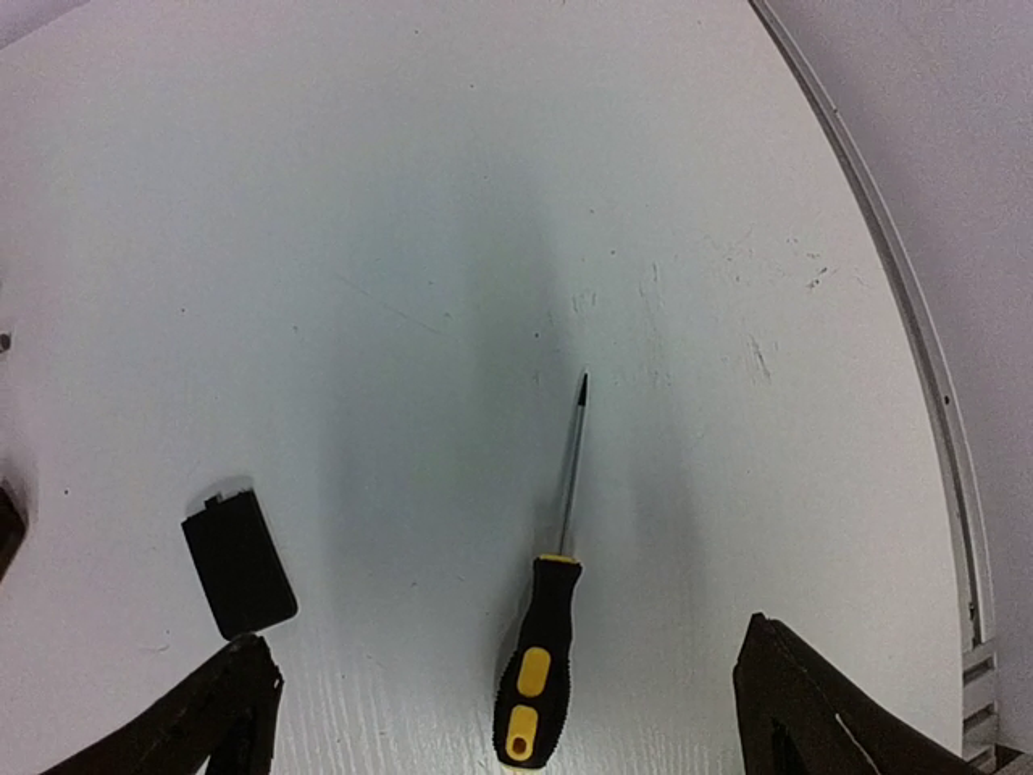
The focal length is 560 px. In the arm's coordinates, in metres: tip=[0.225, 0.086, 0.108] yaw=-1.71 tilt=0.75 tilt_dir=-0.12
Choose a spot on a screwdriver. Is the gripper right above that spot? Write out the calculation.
Screwdriver: at (533, 698)
Spot straight below the gripper: (510, 607)
Error right in the picture ~ 0.007 m
Error up in the picture ~ -0.031 m
Picture right, in the arm's axes = (cos(yaw), sin(yaw)) = (cos(-1.71), sin(-1.71)) = (-0.139, -0.990)
Picture up, in the arm's axes = (-sin(yaw), cos(yaw)) = (0.990, -0.139)
Move = error right * picture right + error up * picture up = 0.007 * (-0.139, -0.990) + (-0.031) * (0.990, -0.139) = (-0.032, -0.003) m
New position = tip + move = (0.225, 0.086) + (-0.032, -0.003) = (0.193, 0.083) m
Length of the move = sqrt((-0.032)**2 + (-0.003)**2) = 0.032 m
Lined up (within 0.02 m)? 0.032 >= 0.02, so no
